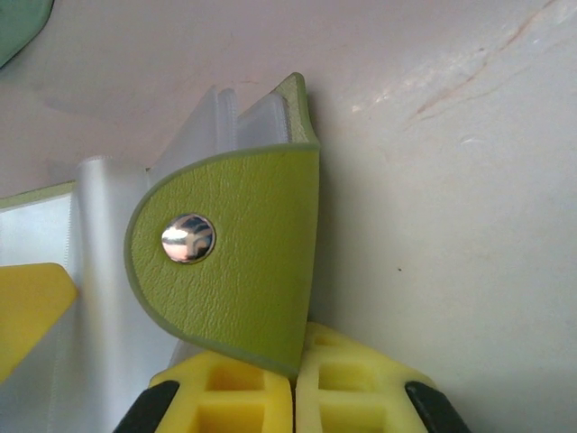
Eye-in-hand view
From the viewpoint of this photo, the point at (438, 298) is 7.7cm away.
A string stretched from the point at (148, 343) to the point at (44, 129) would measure 22.4cm.
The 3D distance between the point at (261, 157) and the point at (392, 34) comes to 5.0cm.
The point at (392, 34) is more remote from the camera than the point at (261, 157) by 2.0cm.
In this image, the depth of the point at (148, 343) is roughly 11.7cm.
